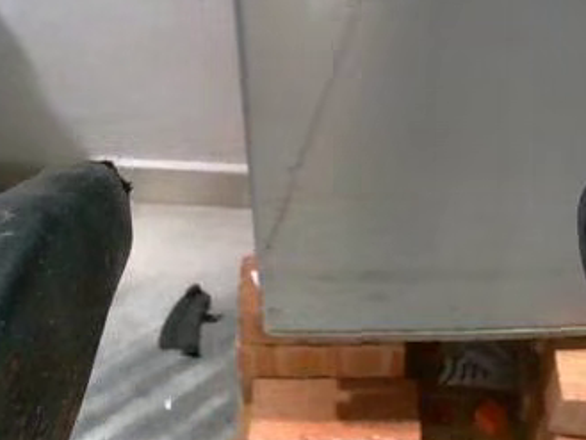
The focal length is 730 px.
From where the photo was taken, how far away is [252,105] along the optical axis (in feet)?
2.045

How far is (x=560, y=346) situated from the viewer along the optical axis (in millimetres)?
822

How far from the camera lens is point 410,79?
1.954 ft

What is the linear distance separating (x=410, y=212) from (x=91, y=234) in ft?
2.032

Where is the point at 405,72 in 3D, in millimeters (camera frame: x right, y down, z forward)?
(93, -123, 592)

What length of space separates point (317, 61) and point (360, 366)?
1.553ft

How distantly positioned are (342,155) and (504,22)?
0.183 metres

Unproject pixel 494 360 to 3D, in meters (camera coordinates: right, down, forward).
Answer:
(0.286, 0.199, 1.035)

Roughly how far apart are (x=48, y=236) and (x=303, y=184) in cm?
60.1

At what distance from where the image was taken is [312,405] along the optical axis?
928mm

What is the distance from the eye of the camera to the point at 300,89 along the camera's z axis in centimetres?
60.7

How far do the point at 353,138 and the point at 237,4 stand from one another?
0.158 meters

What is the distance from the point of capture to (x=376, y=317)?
78.5 cm

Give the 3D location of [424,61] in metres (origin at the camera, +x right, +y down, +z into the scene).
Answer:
(0.108, -0.131, 0.583)

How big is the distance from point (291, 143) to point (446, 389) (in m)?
0.516

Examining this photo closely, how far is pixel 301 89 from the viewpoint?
607mm

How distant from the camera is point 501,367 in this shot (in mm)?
1027

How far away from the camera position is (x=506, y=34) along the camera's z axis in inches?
22.24
